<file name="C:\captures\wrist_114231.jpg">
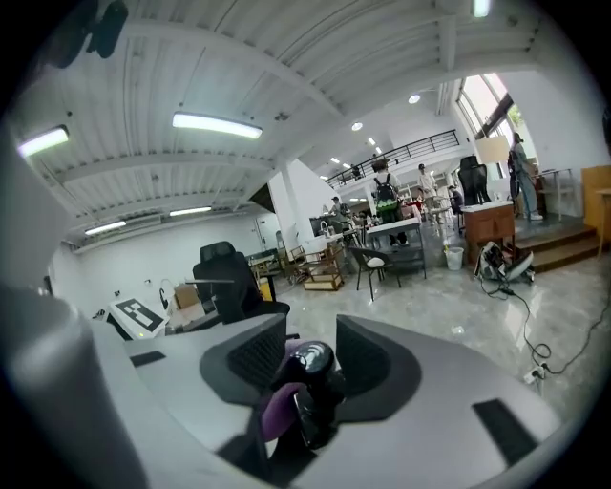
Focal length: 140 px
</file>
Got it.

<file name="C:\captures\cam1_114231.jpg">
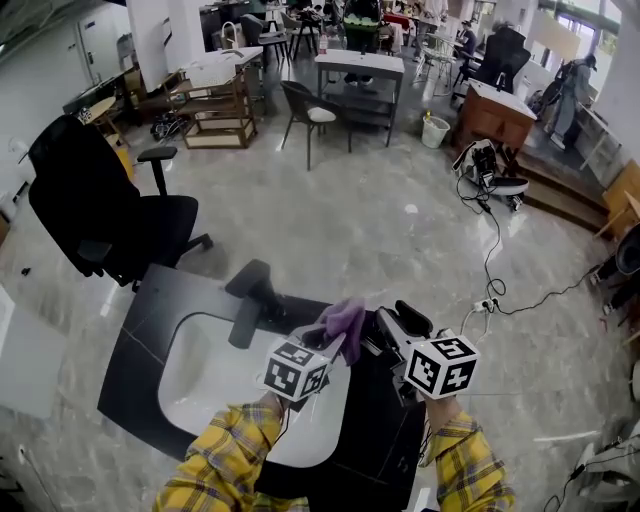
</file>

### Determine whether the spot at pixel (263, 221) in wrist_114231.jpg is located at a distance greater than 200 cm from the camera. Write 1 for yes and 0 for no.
1

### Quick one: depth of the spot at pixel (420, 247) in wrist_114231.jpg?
177 cm

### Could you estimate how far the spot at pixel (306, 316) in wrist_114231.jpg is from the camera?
173 cm

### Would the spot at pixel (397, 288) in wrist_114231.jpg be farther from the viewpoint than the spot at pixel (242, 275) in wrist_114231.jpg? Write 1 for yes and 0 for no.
1

